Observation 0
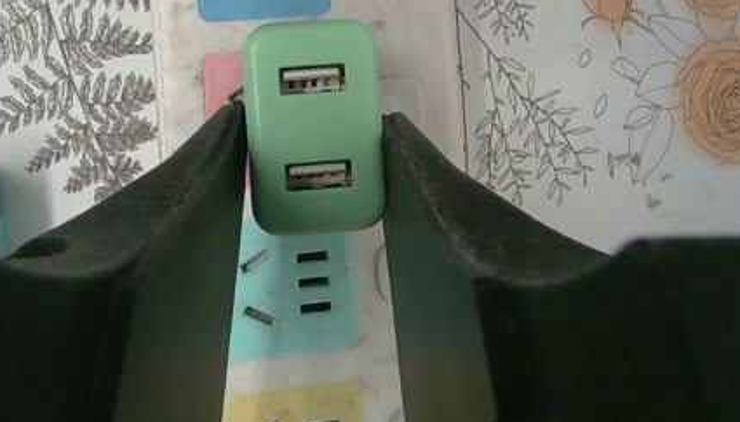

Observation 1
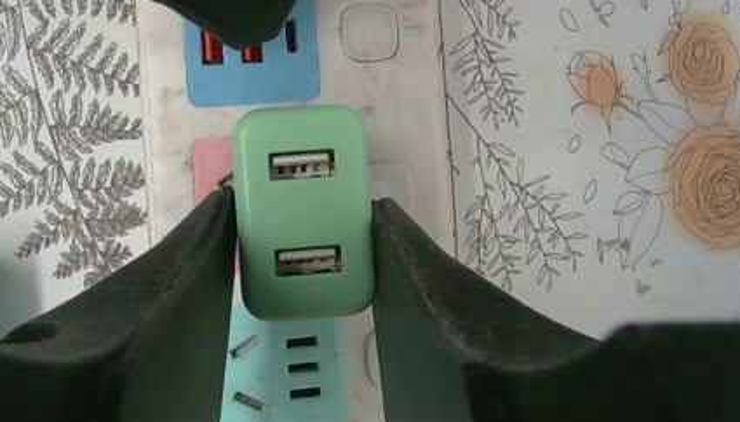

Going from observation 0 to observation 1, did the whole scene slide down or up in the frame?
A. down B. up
A
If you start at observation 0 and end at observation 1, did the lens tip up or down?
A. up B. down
A
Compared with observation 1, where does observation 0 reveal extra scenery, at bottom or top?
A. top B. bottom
B
